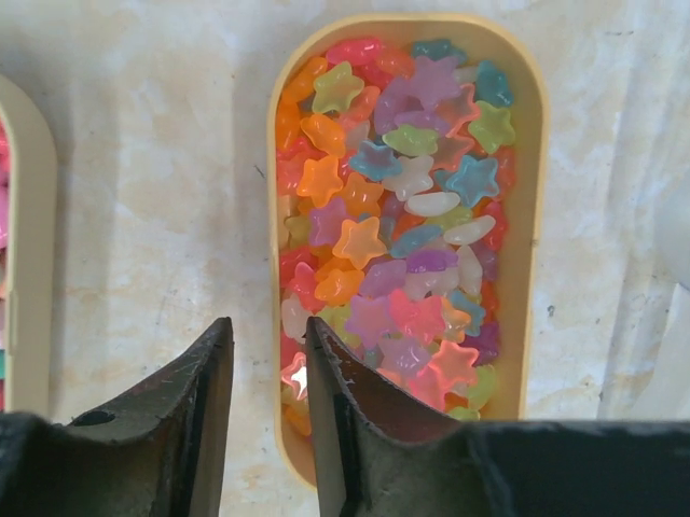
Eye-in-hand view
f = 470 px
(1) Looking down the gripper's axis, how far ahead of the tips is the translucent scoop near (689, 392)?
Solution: It's 22 mm.
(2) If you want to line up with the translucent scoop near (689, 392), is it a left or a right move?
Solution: Right, as far as I can tell.
